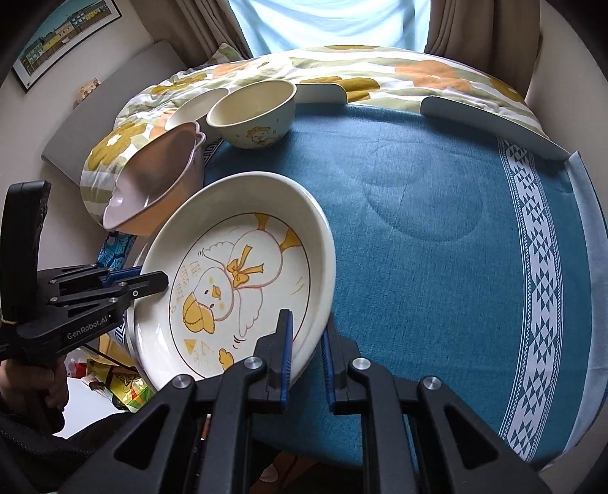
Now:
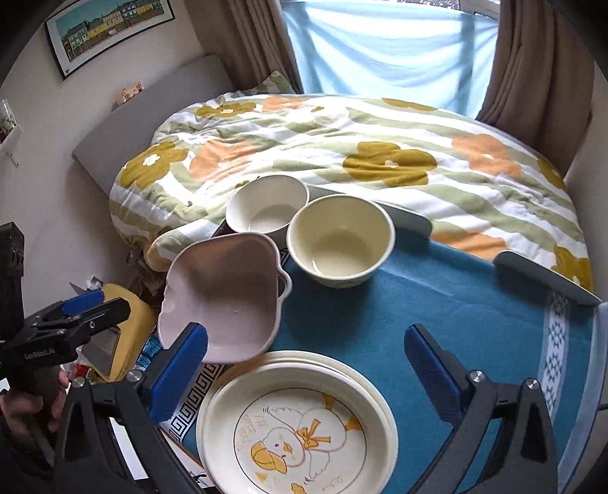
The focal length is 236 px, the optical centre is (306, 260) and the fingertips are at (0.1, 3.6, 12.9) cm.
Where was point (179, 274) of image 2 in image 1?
[126, 179]
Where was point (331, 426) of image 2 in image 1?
[264, 249]
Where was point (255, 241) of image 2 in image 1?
[185, 130]
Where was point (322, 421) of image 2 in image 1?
[254, 246]
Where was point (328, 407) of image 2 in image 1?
[260, 228]
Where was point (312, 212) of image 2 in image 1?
[231, 101]
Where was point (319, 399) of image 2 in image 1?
[252, 221]
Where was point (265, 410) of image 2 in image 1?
[199, 253]
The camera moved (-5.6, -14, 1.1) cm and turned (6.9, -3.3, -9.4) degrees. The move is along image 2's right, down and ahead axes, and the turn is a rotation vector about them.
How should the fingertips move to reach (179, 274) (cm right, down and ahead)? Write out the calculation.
In image 1: (126, 179)
Lens distortion: too large to triangulate
Estimated depth ≈ 26.7 cm
Right of the camera ≈ -16.0 cm
Down from the camera ≈ 1.8 cm
From the fingertips = (right, down, depth) - fingertips = (-16.0, 1.8, 26.7) - (0.1, 3.6, 12.9) = (-16.1, -1.8, 13.8) cm
Is that point where the fingertips would close? no
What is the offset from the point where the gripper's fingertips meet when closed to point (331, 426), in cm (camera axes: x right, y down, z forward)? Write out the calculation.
In image 1: (264, 249)
Lens distortion: too large to triangulate
Estimated depth ≈ 17.7 cm
Right of the camera ≈ 2.3 cm
Down from the camera ≈ 15.2 cm
From the fingertips = (right, down, depth) - fingertips = (2.3, 15.2, 17.7) - (0.1, 3.6, 12.9) = (2.2, 11.6, 4.8) cm
Is that point where the fingertips would close? no
